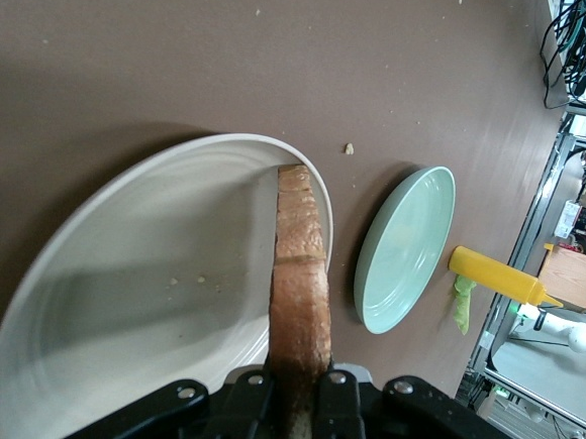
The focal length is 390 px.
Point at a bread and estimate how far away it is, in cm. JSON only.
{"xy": [299, 305], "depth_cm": 12.0}
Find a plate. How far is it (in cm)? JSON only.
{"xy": [407, 234], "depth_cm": 45.8}
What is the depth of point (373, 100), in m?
0.32
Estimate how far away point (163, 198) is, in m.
0.19
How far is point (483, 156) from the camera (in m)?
0.63
